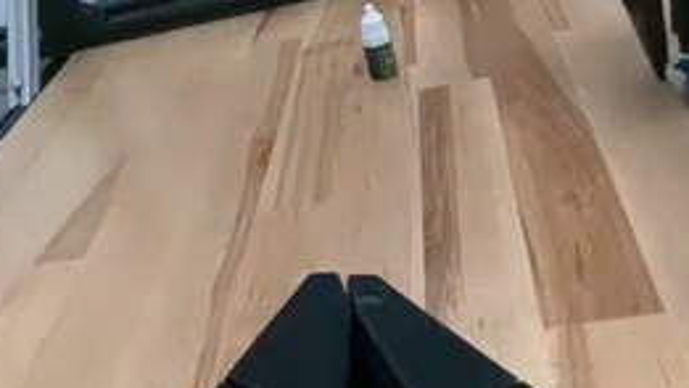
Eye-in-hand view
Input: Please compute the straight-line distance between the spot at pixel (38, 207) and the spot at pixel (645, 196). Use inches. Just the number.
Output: 13.0
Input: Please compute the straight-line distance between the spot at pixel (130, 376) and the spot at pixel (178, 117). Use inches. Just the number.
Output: 10.0
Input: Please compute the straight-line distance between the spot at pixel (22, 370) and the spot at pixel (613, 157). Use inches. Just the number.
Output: 11.0
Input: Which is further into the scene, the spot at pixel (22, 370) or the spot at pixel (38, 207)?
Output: spot at pixel (38, 207)
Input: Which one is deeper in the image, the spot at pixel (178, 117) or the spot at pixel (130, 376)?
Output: spot at pixel (178, 117)
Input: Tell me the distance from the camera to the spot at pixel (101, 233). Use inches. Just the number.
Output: 17.5
